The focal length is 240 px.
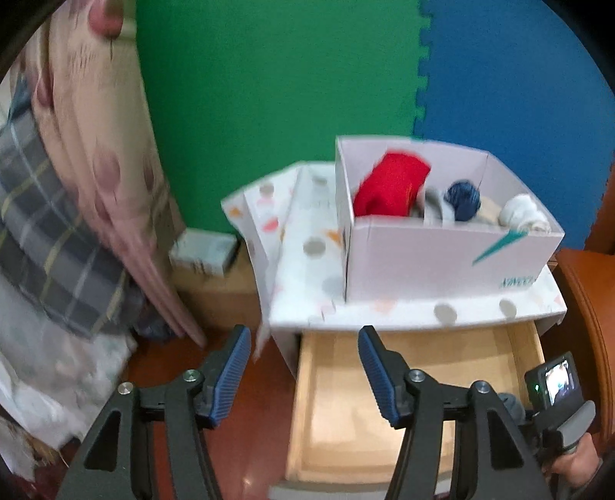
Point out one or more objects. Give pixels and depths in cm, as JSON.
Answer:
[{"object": "small box", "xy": [207, 250], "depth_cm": 63.9}, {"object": "open drawer", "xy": [349, 410], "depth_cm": 29.9}, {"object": "white cardboard box", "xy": [441, 253], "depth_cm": 19.8}, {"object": "dotted white carton", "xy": [307, 246], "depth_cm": 33.1}]

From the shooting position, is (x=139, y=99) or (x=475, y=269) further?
(x=139, y=99)

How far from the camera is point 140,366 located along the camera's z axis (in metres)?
0.667

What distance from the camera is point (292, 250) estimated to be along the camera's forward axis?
1.079 feet

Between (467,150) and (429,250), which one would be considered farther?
(467,150)

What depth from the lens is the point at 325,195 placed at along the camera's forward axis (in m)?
0.410

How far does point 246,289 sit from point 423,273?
1.491 ft

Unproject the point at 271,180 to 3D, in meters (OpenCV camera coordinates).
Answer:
(-0.069, -0.183, 0.485)

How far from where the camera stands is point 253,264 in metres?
0.510

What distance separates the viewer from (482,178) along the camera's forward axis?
0.335 meters

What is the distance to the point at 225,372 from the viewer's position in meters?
0.079

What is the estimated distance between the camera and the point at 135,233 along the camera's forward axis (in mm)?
348

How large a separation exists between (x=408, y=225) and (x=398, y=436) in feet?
0.985

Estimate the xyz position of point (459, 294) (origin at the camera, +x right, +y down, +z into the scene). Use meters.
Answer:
(0.193, 0.037, 0.244)

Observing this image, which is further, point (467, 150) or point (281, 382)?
point (281, 382)

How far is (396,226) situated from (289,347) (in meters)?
0.224

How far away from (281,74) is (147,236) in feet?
1.420

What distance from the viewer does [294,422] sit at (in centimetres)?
23.6
